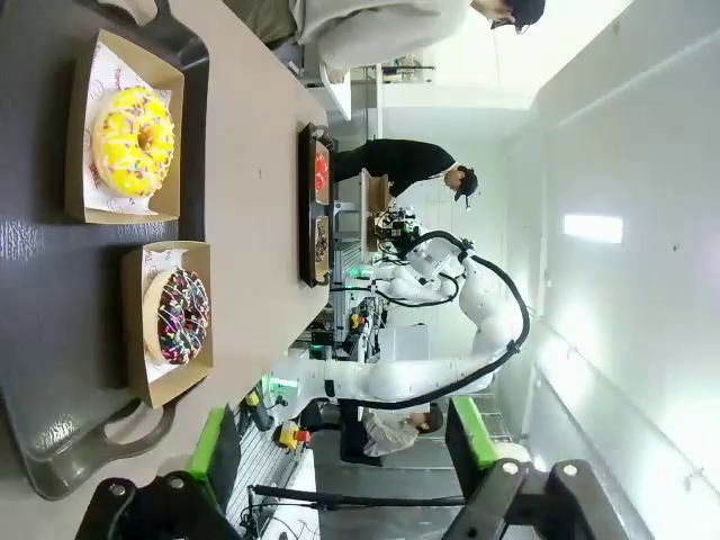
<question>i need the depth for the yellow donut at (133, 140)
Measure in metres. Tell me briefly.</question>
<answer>The distance between the lens and the yellow donut at (133, 140) is 0.27 m.</answer>
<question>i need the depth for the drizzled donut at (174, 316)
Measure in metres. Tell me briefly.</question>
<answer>The distance between the lens and the drizzled donut at (174, 316) is 0.34 m.</answer>
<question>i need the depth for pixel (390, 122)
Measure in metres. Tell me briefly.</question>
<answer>The distance between the lens and pixel (390, 122) is 3.81 m.</answer>
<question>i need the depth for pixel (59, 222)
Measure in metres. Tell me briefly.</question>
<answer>The distance between the lens and pixel (59, 222) is 0.24 m.</answer>
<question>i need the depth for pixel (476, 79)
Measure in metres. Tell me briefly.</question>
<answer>The distance between the lens and pixel (476, 79) is 3.52 m.</answer>
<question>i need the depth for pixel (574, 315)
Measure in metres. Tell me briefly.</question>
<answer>The distance between the lens and pixel (574, 315) is 3.01 m.</answer>
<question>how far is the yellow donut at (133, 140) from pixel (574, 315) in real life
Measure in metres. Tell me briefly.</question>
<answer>Pixel (574, 315) and the yellow donut at (133, 140) sit about 3.39 m from each other.</answer>
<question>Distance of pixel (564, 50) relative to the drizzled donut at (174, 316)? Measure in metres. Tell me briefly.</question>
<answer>A string stretched from the drizzled donut at (174, 316) to pixel (564, 50) would measure 4.18 m.</answer>
